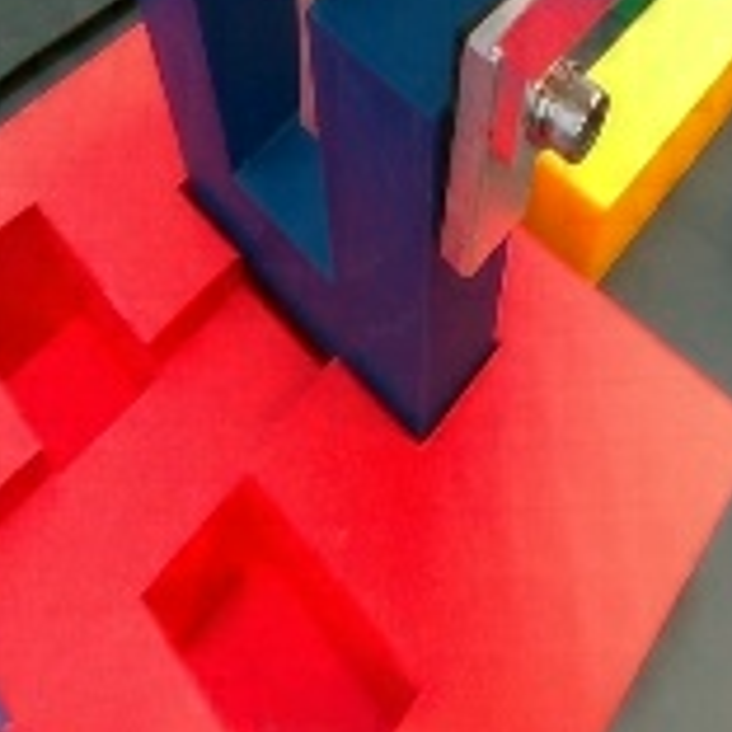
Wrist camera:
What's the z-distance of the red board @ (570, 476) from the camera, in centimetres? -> 18.5
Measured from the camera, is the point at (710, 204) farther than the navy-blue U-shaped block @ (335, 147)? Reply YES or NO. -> YES
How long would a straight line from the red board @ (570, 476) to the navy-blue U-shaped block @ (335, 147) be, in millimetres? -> 86
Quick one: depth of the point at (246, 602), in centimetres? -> 21.8
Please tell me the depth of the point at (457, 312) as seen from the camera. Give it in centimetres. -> 17.1
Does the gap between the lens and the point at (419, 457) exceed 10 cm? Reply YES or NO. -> YES
